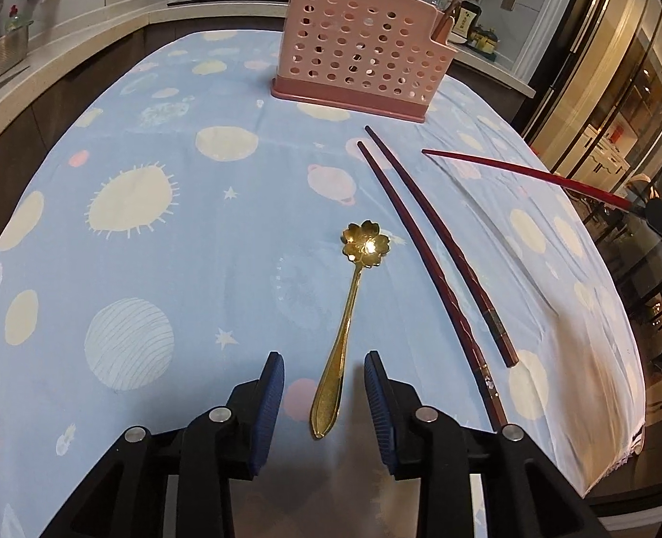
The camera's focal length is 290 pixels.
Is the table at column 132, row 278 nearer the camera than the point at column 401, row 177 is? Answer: Yes
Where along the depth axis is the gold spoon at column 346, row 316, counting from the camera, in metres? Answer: 0.146 metres
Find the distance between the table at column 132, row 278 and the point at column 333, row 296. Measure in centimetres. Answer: 10.8 centimetres
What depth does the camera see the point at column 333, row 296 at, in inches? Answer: 5.9 inches
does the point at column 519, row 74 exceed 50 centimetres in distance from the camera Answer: Yes
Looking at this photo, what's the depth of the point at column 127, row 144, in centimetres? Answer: 18.1 centimetres
